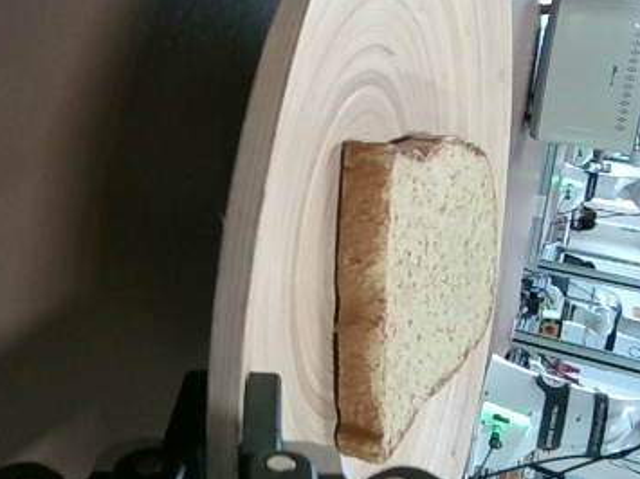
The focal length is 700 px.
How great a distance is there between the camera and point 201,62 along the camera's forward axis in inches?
7.79

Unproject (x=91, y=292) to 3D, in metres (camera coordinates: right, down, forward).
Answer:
(-0.057, 0.013, 0.172)

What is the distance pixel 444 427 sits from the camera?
358 mm

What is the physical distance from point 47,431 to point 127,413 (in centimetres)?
3.3

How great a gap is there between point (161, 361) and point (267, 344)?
41 mm

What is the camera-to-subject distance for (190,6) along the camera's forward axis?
0.186m

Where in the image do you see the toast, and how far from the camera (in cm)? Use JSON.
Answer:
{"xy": [417, 276], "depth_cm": 26.9}

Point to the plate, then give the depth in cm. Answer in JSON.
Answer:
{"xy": [397, 44], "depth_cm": 26.2}

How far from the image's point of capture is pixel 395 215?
0.805 ft

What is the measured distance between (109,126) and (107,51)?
0.060 feet

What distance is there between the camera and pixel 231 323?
135mm

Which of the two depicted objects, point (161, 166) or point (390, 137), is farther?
point (390, 137)

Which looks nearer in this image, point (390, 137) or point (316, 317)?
point (316, 317)

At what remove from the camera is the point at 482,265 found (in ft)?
1.093

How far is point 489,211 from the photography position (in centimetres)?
33.1

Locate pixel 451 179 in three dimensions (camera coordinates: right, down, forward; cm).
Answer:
(5.3, -2.5, 28.4)

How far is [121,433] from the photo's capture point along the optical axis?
19.9 cm

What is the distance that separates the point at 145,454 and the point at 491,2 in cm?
26.6

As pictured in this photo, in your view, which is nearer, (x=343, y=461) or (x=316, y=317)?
(x=316, y=317)
